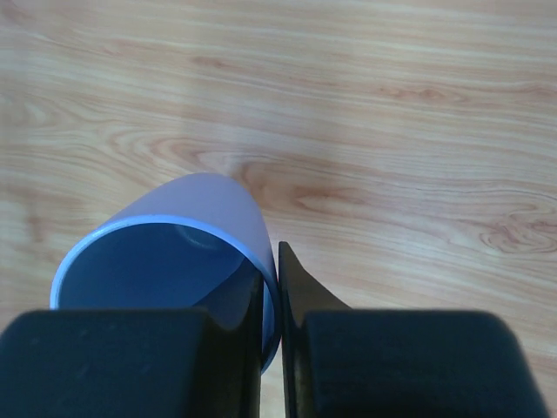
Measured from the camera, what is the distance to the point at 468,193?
0.720ft

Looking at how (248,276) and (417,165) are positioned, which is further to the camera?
(417,165)

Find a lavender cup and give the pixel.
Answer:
(200, 205)

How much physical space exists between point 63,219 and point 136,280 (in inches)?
7.81

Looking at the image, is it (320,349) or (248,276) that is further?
(248,276)

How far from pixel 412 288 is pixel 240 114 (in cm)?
17.5

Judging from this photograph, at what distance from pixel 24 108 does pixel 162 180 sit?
141mm

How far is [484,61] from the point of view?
20.5 cm

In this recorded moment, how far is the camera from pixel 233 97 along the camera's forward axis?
243 mm

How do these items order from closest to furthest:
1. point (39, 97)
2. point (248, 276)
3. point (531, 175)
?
point (248, 276)
point (531, 175)
point (39, 97)

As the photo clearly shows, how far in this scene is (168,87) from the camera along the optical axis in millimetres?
253

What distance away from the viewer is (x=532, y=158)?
0.208 metres

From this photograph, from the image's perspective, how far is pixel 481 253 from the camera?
0.224m

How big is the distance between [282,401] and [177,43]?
0.963 feet

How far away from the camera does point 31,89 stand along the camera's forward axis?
11.01 inches

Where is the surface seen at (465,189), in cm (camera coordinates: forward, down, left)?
(21.9, -1.2, -12.5)

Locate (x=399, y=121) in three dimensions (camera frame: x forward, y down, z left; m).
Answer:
(0.222, -0.057, -0.082)

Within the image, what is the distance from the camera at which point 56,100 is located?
10.87 inches
